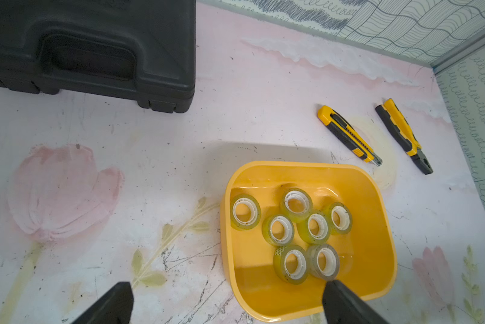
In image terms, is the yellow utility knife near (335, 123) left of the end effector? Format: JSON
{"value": false}
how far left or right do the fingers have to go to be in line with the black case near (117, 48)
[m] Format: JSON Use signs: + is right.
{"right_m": -0.130}
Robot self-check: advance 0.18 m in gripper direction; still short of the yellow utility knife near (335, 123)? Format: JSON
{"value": true}
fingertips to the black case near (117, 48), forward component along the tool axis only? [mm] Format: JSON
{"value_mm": 216}
